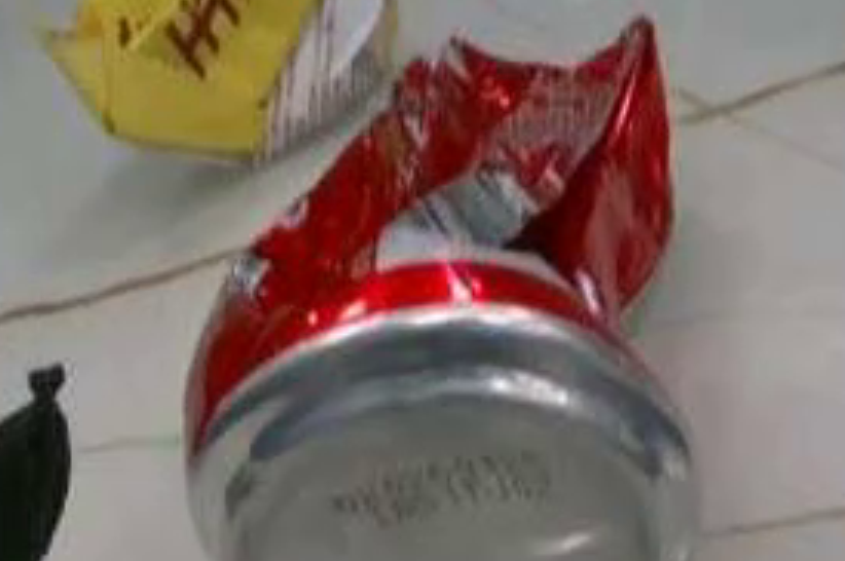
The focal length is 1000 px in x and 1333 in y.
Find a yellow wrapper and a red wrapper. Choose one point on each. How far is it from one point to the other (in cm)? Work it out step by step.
Yellow wrapper: pixel (235, 53), depth ≈ 27.0 cm
Red wrapper: pixel (504, 177), depth ≈ 15.9 cm
Offset across the image ≈ 7.5 cm
Depth offset = 27.0 − 15.9 = 11.1 cm
Distance = √(offset across the image² + depth offset²) = √(7.5² + 11.1²) = 13.4 cm
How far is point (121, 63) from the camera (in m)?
0.253
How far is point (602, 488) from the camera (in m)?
0.118
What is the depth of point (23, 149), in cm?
34.7
